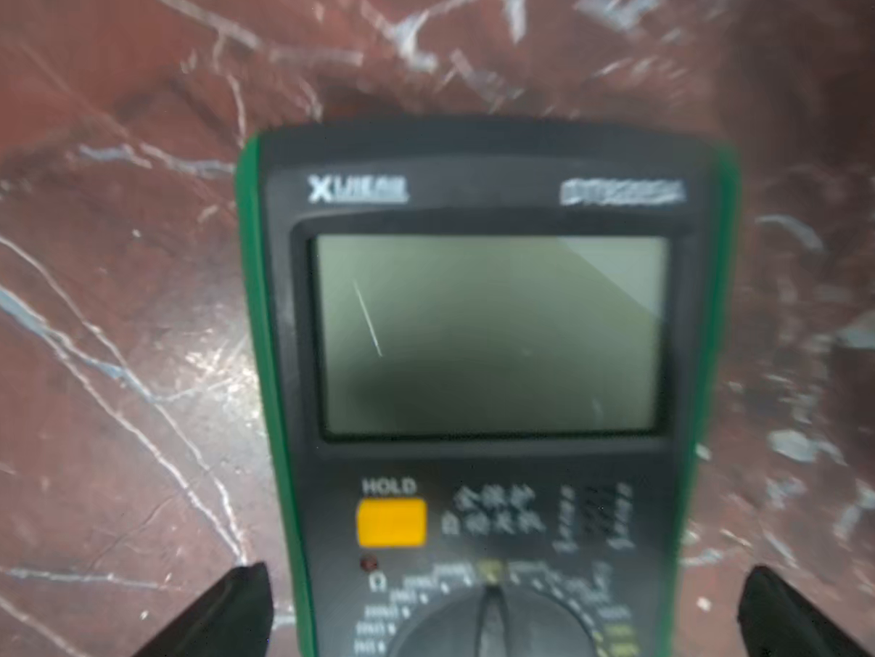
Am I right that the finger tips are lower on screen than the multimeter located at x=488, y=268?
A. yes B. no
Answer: A.
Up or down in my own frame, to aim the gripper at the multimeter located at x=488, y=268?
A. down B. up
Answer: B.
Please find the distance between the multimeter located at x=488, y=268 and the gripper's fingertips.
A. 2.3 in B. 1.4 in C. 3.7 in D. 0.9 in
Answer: A.
